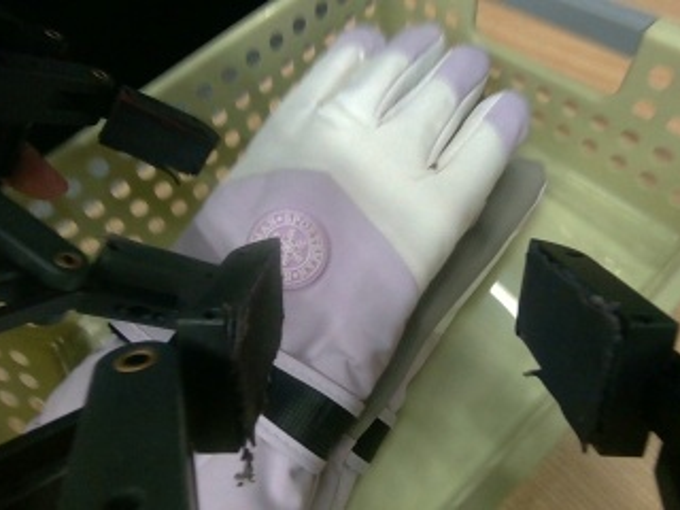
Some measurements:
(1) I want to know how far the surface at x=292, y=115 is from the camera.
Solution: About 19.6 centimetres.
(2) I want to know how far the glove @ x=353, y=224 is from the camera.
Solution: About 17.0 centimetres.
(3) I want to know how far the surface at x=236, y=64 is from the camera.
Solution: About 22.8 centimetres.
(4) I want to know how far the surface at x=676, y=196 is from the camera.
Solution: About 19.4 centimetres.
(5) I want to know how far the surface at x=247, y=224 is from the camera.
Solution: About 17.6 centimetres.
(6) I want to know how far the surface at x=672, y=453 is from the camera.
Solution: About 6.4 centimetres.
